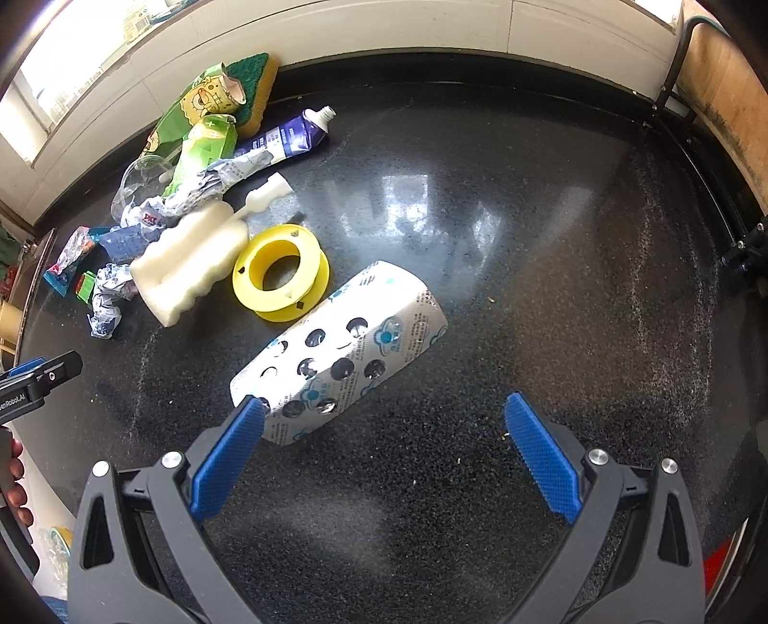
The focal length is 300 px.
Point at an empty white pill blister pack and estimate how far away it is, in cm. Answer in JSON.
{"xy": [336, 355], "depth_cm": 13.6}
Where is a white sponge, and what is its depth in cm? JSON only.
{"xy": [192, 268], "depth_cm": 15.2}
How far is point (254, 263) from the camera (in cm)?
16.8
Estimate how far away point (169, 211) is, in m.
0.141
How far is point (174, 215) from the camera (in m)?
0.145
